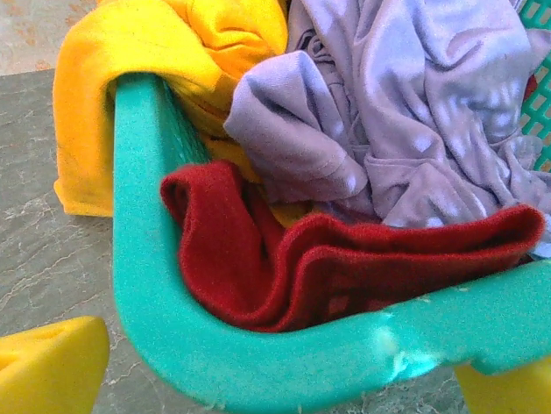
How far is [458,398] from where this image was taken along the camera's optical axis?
0.480 ft

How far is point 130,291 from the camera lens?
0.244 feet

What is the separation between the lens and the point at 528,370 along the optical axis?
0.216 feet

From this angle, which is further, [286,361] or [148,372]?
[148,372]

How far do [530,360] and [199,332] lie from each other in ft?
0.211

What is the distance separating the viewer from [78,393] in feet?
0.270

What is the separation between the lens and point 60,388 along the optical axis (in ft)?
0.248

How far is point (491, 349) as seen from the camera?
63mm

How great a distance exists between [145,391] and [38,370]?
97 millimetres

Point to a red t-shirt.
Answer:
(284,261)

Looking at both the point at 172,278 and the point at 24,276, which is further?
the point at 24,276

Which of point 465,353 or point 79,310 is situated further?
point 79,310

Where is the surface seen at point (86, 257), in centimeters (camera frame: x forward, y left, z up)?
(20.1, 11.1, -3.0)

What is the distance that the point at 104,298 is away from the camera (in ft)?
0.600

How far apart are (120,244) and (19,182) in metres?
0.221

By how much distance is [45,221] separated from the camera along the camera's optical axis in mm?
220

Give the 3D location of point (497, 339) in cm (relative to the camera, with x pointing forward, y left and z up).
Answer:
(6.4, -4.2, -2.5)

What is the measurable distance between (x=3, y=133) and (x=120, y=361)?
0.790ft
